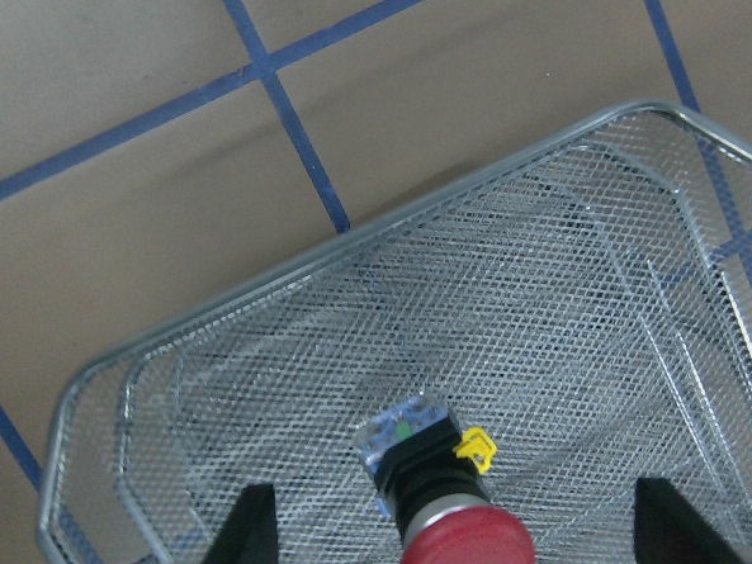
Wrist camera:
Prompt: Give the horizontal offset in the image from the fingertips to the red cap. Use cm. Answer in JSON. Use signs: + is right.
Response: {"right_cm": 1.2}

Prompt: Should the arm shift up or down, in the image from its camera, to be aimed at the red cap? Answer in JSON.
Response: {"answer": "down"}

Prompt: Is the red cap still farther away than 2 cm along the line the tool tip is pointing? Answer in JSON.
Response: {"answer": true}

